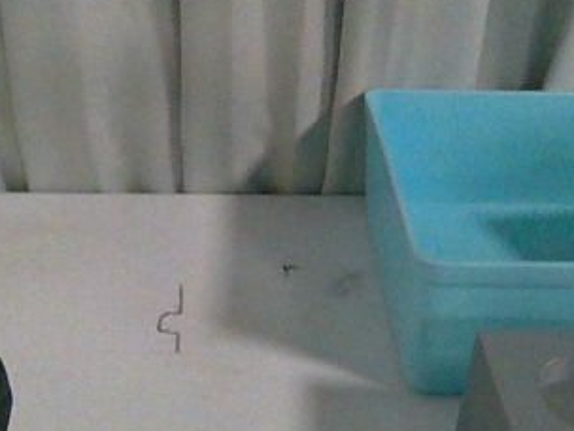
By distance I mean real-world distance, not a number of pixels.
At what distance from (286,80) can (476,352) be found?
288 mm

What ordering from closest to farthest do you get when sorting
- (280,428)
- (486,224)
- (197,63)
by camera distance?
(280,428)
(197,63)
(486,224)

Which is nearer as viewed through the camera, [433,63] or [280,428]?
[280,428]

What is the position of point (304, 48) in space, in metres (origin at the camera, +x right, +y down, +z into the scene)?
(0.013, -0.127, 0.577)

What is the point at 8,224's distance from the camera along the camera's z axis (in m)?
0.61

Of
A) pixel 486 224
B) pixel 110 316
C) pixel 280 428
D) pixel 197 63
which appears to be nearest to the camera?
pixel 280 428

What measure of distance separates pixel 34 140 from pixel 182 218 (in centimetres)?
13.7

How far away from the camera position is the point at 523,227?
62.4 cm

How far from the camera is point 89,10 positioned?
54.5 cm

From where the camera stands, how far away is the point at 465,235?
613 millimetres

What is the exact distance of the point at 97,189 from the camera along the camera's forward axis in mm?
646

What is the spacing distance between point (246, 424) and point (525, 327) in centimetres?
16.7

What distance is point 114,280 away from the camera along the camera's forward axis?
54.9 centimetres

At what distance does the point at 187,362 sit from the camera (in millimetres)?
482

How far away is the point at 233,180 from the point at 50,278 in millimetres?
182

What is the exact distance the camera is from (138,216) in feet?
2.05

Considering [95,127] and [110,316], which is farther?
[95,127]

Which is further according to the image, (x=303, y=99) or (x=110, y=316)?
(x=303, y=99)

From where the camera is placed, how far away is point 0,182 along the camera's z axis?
25.36 inches

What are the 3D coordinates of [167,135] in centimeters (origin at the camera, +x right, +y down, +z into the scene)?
(-10.0, -6.7, 62.3)

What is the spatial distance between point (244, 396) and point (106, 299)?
134 mm

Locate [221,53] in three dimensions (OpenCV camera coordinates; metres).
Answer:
(-0.050, -0.123, 0.571)

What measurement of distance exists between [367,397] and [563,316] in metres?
0.12
